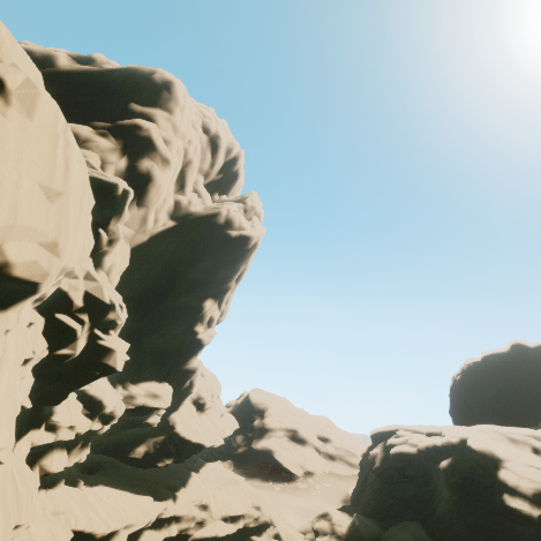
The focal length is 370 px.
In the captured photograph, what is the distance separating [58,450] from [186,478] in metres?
25.4

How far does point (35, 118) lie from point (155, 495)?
126 feet

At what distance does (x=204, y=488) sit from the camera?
139ft

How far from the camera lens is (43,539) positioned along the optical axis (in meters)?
17.3

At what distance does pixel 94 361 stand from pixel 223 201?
2630 cm

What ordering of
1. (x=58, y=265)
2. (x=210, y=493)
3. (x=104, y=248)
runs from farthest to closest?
1. (x=210, y=493)
2. (x=104, y=248)
3. (x=58, y=265)

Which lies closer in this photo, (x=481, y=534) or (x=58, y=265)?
(x=58, y=265)

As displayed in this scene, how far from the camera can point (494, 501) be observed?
2579cm

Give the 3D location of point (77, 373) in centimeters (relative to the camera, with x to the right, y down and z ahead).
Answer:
(-928, 497, 1707)

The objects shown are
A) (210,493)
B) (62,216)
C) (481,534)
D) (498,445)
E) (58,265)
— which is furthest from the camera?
(210,493)

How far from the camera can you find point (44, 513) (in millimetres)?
19528

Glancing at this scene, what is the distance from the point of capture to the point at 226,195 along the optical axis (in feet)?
141

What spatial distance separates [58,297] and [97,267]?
5601 mm

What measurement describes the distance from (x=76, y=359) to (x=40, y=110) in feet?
37.4

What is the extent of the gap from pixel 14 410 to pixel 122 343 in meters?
10.2

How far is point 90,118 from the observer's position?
82.2 ft

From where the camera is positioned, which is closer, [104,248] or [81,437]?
[104,248]

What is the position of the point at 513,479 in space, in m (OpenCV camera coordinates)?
(17.72, 15.32, 26.09)

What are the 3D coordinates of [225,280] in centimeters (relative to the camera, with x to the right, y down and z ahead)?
(-520, 134, 4163)

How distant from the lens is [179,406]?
44.1 m

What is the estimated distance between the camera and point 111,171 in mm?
23708

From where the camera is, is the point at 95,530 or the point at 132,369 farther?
the point at 132,369

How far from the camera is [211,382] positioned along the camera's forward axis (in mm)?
52293
